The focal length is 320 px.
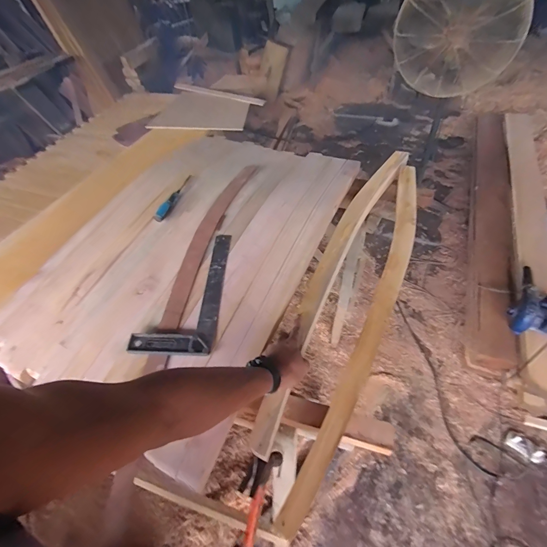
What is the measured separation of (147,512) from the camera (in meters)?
1.282

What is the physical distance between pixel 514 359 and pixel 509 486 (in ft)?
1.656

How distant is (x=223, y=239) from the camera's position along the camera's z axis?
91.2 cm

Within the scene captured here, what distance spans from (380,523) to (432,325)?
3.218 ft

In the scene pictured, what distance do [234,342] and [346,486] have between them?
100.6cm

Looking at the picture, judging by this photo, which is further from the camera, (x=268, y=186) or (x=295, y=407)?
(x=268, y=186)

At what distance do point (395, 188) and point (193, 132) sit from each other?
0.959 m

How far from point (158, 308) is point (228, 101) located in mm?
1374

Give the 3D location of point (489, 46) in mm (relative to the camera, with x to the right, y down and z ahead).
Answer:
(1076, -1129, 1589)

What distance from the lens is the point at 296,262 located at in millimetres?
836

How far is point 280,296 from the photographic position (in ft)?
2.552

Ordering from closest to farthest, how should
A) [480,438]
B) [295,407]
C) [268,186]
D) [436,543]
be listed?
[295,407]
[268,186]
[436,543]
[480,438]

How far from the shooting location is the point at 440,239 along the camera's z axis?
221.1cm

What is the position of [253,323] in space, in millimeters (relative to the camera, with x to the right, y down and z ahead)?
(-46, 117, 742)

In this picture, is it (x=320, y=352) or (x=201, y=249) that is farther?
(x=320, y=352)

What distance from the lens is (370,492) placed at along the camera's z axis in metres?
1.298

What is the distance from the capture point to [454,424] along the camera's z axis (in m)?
1.437

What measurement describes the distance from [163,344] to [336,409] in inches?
15.59

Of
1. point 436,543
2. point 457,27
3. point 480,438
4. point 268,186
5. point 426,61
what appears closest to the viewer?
point 268,186

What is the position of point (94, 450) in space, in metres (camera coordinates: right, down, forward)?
(-0.146, 0.144, 0.260)

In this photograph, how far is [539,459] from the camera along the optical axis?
4.284ft

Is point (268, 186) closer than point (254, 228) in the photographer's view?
No

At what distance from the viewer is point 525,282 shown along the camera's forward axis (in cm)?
147.9
